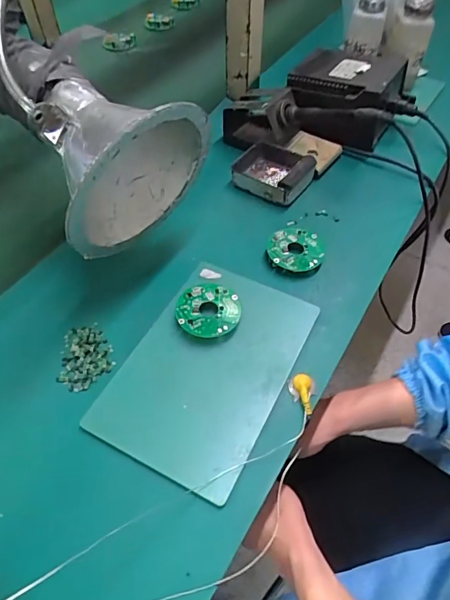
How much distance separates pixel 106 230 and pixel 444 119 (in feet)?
1.805

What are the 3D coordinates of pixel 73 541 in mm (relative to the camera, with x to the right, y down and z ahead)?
(-117, 186, 341)

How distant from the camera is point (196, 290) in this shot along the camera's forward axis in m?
0.461

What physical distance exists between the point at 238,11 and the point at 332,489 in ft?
2.031

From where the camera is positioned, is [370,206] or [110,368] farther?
[370,206]

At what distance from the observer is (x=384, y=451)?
1.854 feet

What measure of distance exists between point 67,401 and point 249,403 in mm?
168

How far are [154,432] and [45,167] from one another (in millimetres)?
371

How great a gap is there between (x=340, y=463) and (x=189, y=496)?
27.9 centimetres

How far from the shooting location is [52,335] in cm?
45.4

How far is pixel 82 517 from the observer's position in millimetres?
351

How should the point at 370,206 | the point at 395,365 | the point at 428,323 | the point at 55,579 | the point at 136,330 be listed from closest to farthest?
the point at 55,579
the point at 136,330
the point at 370,206
the point at 395,365
the point at 428,323

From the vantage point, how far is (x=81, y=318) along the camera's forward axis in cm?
46.3

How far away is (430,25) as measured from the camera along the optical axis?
64.1 centimetres

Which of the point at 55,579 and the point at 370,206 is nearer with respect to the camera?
the point at 55,579

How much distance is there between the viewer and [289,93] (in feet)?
1.961

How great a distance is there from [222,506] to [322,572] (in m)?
0.119

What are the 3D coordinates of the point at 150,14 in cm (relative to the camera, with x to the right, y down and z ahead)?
(-14.6, -55.9, 86.6)

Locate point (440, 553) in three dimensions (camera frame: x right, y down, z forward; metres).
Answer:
(0.211, 0.249, 0.435)

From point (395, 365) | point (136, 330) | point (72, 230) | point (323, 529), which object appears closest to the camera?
point (72, 230)

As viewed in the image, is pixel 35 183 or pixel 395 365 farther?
pixel 395 365

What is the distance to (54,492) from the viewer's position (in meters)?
0.362

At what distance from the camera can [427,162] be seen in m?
0.632
